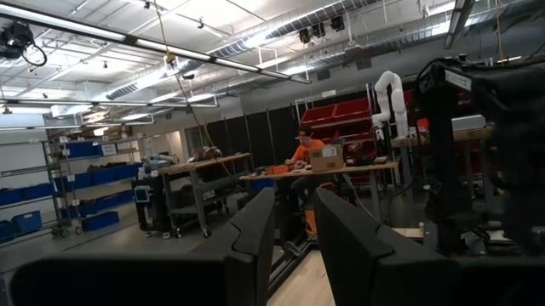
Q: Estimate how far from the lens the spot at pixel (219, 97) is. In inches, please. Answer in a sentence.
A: The spot at pixel (219, 97) appears at a camera distance of 220 inches.
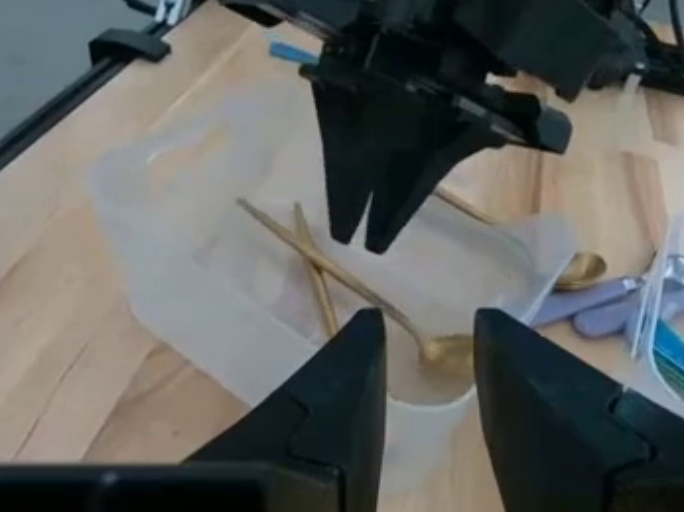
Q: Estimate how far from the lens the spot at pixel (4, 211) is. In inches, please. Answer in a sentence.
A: The spot at pixel (4, 211) appears at a camera distance of 15 inches.
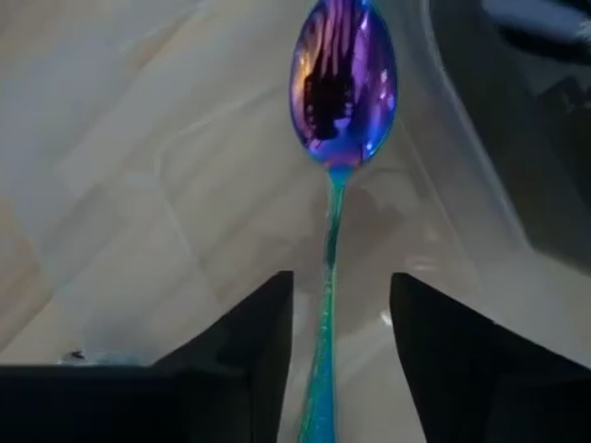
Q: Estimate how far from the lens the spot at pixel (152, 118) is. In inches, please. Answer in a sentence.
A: The spot at pixel (152, 118) appears at a camera distance of 8 inches.
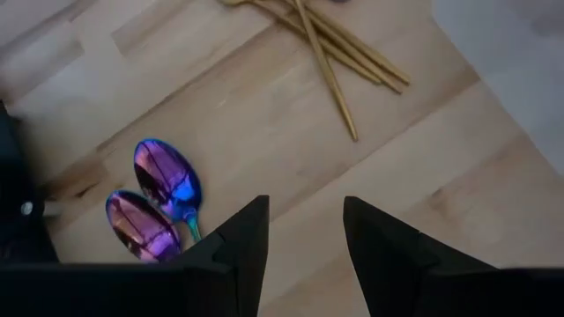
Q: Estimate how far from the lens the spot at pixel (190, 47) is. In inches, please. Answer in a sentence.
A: The spot at pixel (190, 47) appears at a camera distance of 10 inches.
